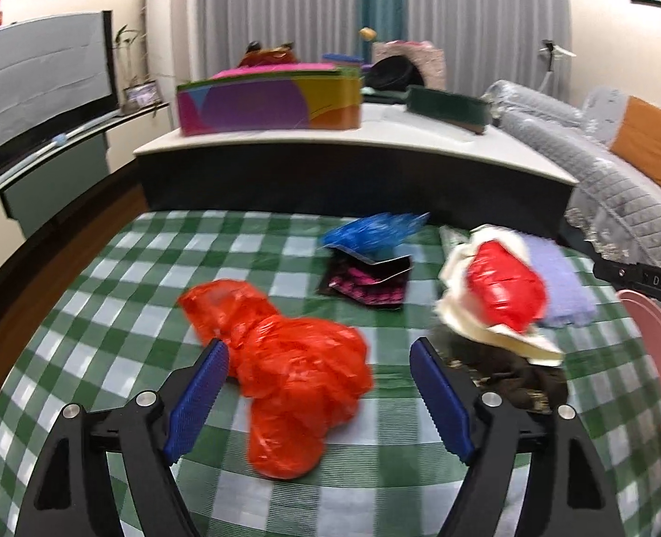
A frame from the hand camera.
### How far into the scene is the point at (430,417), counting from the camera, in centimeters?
15.9 centimeters

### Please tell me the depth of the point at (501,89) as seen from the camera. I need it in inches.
47.9 inches

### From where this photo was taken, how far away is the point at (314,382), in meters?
0.111 meters

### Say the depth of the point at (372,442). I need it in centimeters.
14.8 centimeters

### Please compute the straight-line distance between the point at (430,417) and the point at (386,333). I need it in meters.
0.075 meters

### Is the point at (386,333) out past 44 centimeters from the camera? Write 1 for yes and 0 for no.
0

